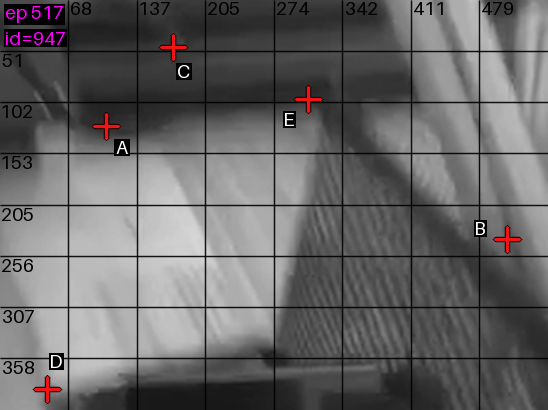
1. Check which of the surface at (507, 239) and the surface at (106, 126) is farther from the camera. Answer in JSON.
{"answer": "surface at (106, 126)"}
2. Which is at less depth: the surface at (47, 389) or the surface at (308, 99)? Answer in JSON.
{"answer": "surface at (47, 389)"}
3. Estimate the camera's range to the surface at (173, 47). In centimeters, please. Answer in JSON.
{"answer_cm": 31.8}
